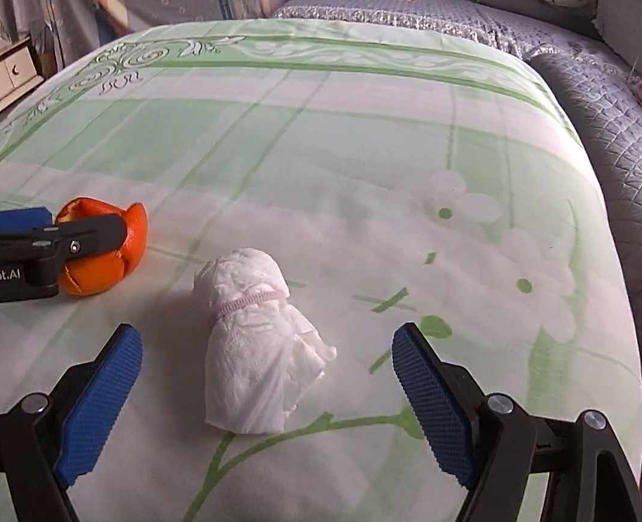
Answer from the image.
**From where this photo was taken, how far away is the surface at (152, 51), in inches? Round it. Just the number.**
17

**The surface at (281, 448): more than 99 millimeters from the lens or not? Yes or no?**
yes

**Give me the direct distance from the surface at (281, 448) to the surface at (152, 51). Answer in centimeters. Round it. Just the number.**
54

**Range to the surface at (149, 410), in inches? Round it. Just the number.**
5

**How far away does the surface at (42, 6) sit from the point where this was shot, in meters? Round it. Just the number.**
1.55

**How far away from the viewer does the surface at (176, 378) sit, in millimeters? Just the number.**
150

